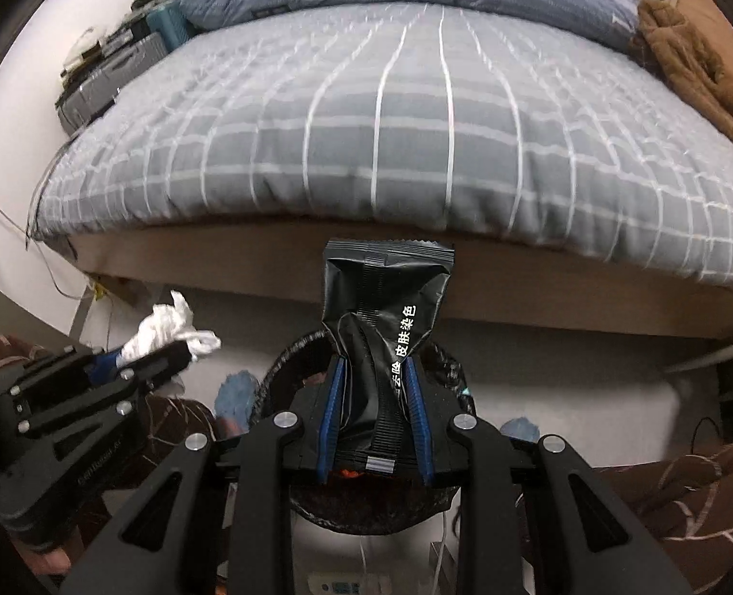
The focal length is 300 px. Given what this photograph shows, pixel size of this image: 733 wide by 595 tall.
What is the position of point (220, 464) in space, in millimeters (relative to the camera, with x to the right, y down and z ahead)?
(-38, 44, 61)

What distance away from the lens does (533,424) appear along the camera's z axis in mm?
509

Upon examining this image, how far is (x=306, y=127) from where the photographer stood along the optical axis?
0.594ft

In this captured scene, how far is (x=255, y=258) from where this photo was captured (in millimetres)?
328

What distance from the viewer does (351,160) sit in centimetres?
18.0

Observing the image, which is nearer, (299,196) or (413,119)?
(413,119)

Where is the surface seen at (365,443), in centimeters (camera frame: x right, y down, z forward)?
(-0.1, 5.1, 9.5)

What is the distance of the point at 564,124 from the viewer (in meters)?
0.160

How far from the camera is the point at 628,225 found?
0.154 m

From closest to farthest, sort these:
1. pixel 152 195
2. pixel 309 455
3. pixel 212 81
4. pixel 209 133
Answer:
pixel 309 455 < pixel 209 133 < pixel 152 195 < pixel 212 81

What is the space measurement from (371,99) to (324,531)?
2.278ft

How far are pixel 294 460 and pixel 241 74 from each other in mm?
383

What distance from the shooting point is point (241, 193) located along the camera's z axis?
20.5cm

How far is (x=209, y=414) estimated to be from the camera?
0.337 m

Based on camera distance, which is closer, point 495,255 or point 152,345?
point 152,345

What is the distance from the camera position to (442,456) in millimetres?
64

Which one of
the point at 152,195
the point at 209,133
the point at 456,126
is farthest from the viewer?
the point at 152,195

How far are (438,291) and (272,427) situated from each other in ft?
0.298

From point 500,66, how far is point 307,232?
266 mm

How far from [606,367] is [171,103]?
0.962 m

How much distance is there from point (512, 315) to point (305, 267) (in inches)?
10.23

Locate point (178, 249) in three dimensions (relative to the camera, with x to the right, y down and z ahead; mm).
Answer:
(-255, -64, 339)

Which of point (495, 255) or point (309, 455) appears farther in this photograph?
point (495, 255)
